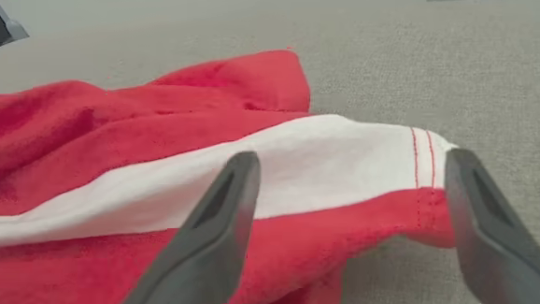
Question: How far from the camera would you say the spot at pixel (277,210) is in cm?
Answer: About 15.6 cm.

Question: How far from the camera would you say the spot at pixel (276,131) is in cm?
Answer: About 16.1 cm.

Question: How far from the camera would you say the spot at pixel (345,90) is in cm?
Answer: About 28.1 cm.

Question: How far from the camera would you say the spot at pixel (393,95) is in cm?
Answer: About 26.2 cm.

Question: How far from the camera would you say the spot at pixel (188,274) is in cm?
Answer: About 7.8 cm.

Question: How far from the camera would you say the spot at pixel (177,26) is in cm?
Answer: About 46.5 cm.

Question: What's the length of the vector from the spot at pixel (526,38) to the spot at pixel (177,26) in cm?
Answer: About 32.4 cm.

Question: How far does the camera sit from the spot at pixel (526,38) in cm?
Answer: About 27.0 cm.

